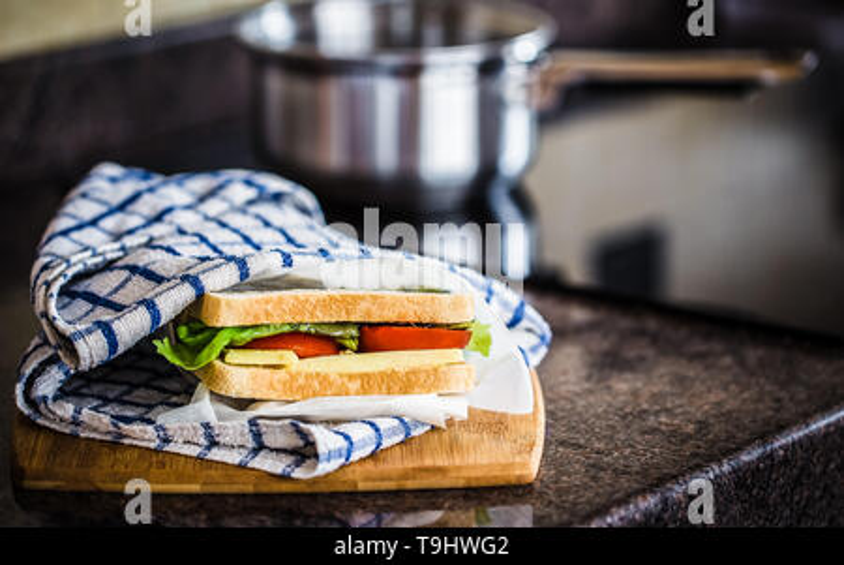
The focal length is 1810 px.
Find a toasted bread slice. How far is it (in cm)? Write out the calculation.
Pixel: (329, 306)
Edge pixels: (190, 310), (471, 306)
Span in pixels = √((471 − 190)² + (310 − 306)²) = 281 px
Actual span ≈ 12.2 cm
Depth = focal length × actual span / span in pixels = 1810 × 12.2 / 281 = 78.6 cm
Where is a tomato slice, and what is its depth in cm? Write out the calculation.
Pixel: (411, 338)
Edge pixels: (361, 338), (469, 338)
Span in pixels = 469 − 361 = 108 px
Actual span ≈ 4.8 cm
Depth = focal length × actual span / span in pixels = 1810 × 4.8 / 108 = 80.4 cm
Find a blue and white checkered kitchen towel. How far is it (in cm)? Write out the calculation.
Pixel: (154, 280)
Edge pixels: (34, 291), (541, 355)
Span in pixels = √((541 − 34)² + (355 − 291)²) = 511 px
Actual span ≈ 23.1 cm
Depth = focal length × actual span / span in pixels = 1810 × 23.1 / 511 = 81.8 cm
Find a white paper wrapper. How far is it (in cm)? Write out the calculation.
Pixel: (432, 410)
Edge pixels: (158, 417), (514, 342)
Span in pixels = √((514 − 158)² + (417 − 342)²) = 364 px
Actual span ≈ 16.2 cm
Depth = focal length × actual span / span in pixels = 1810 × 16.2 / 364 = 80.6 cm
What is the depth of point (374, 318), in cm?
79.0
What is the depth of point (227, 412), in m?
0.78
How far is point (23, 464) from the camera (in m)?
0.76
